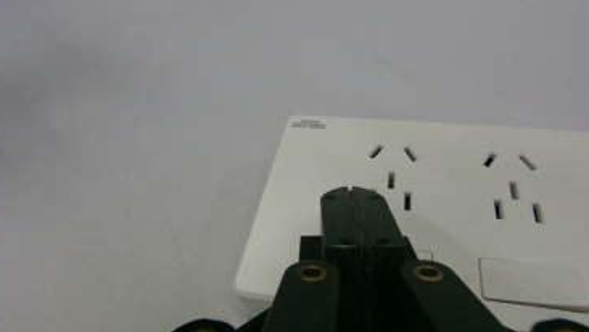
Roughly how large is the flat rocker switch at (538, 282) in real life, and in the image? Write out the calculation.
Real span ≈ 3.0 cm
Endpoints: (480, 275), (586, 289)
Span in pixels = √((586 − 480)² + (289 − 275)²) = 107 px
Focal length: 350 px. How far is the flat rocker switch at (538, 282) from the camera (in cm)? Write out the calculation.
Distance = focal length × real span / span in pixels = 350 × 3.0 / 107 = 9.8 cm
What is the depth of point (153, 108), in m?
0.211
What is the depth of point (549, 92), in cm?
19.0
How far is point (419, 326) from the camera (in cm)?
6.2
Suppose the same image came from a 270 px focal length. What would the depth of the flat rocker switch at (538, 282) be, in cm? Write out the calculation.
Distance = focal length × real span / span in pixels = 270 × 3.0 / 107 = 7.6 cm
